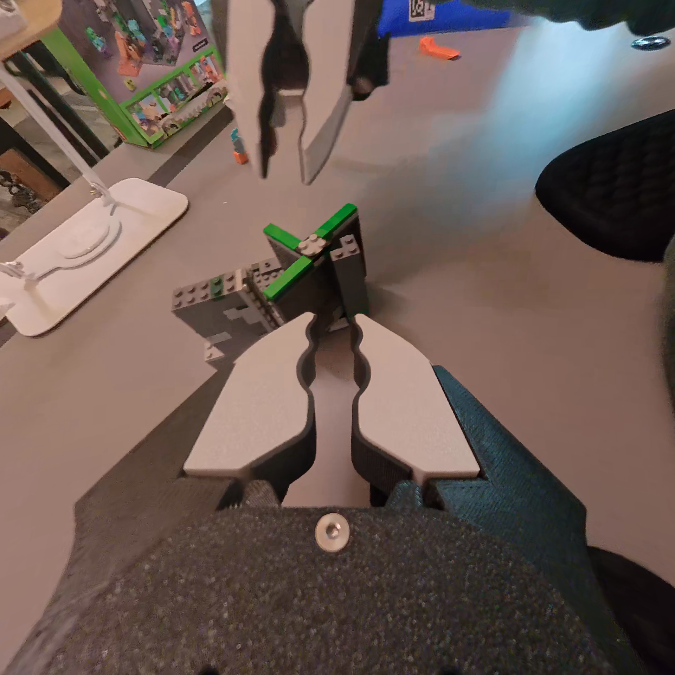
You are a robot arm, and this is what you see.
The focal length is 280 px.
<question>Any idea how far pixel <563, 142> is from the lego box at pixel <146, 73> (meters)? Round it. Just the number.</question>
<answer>0.54</answer>
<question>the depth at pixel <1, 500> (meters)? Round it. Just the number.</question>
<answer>0.21</answer>
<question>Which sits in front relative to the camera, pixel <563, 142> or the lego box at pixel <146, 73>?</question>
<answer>pixel <563, 142></answer>
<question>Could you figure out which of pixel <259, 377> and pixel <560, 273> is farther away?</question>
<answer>pixel <560, 273></answer>
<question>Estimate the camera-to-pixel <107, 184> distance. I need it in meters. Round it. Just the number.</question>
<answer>0.42</answer>
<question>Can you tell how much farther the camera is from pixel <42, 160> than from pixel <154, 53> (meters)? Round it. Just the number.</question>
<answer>0.96</answer>
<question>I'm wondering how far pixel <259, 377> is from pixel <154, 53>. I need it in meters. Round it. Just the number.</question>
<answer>0.57</answer>
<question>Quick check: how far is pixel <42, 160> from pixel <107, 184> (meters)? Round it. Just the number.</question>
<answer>1.57</answer>
